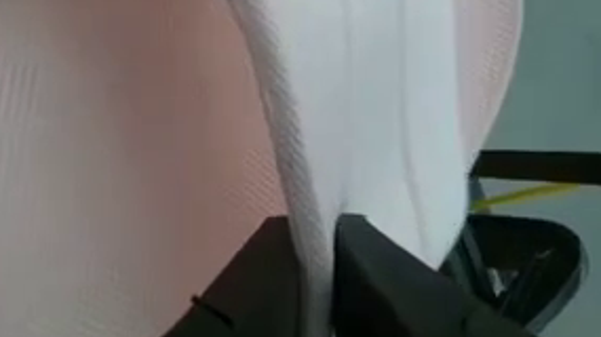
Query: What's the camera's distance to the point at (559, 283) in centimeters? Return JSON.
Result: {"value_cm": 32}
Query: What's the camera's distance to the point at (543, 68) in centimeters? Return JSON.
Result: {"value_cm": 196}
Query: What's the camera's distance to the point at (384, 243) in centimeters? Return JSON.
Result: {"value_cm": 10}
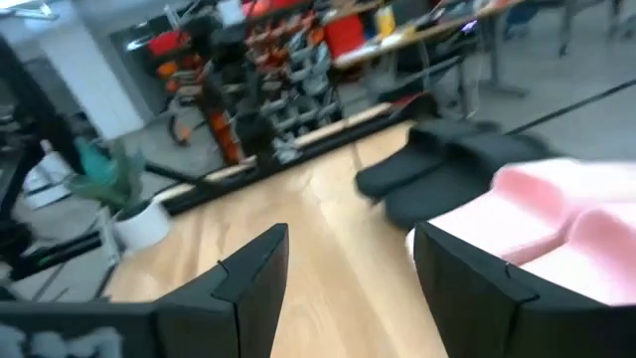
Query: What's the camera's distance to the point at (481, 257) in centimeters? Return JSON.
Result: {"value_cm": 8}
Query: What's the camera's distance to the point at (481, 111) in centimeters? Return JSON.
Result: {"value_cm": 258}
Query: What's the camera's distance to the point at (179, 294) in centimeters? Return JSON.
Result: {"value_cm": 6}
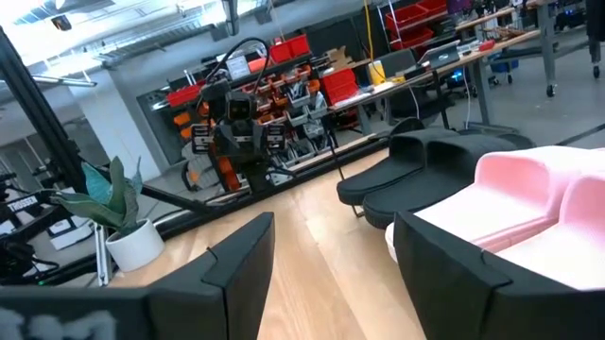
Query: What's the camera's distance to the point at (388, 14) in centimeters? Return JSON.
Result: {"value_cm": 472}
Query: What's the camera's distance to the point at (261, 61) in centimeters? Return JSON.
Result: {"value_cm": 226}
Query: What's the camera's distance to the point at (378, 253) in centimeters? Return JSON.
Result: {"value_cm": 41}
